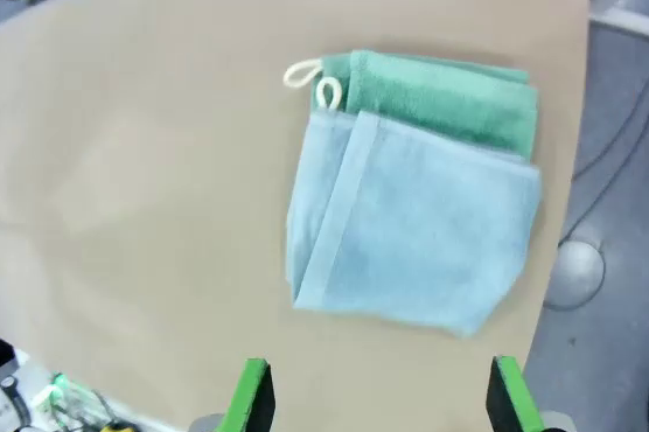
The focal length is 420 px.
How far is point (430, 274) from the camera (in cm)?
31.9
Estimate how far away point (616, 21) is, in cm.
92.6
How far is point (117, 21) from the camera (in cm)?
36.6
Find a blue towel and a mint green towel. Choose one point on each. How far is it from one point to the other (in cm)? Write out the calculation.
Blue towel: at (410, 222), depth ≈ 31.3 cm
Mint green towel: at (484, 105), depth ≈ 29.0 cm
Offset in the image plane ≈ 10.3 cm
Depth offset = 31.3 − 29.0 = 2.3 cm
Straight-line distance = √(offset in the image plane² + depth offset²) = √(10.3² + 2.3²) = 10.6 cm
